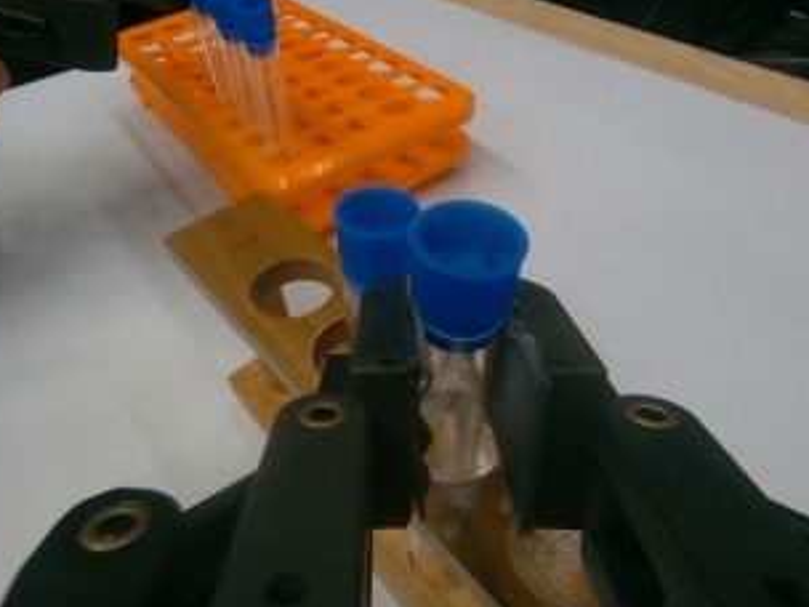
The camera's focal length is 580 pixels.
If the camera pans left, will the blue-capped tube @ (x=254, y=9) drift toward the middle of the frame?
yes

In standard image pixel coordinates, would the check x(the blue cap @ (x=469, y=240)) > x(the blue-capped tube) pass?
yes

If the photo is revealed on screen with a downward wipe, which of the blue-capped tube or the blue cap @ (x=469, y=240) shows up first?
the blue-capped tube

